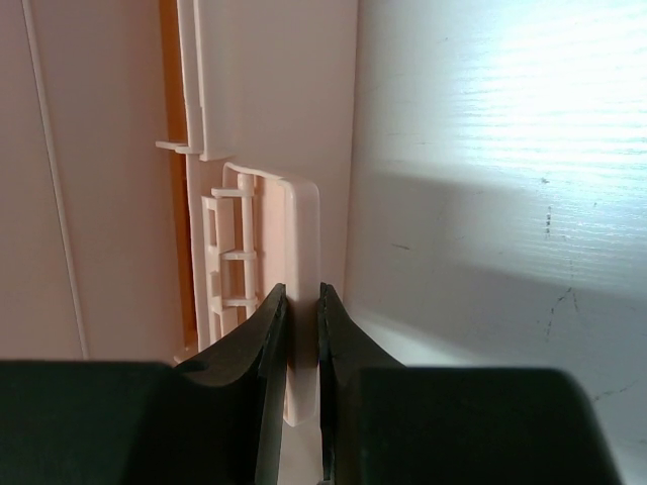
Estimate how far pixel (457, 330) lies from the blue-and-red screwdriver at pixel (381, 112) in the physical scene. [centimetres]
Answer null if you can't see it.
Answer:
null
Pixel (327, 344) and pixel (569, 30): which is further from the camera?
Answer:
pixel (569, 30)
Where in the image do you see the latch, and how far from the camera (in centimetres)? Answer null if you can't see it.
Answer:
(300, 227), 12 centimetres
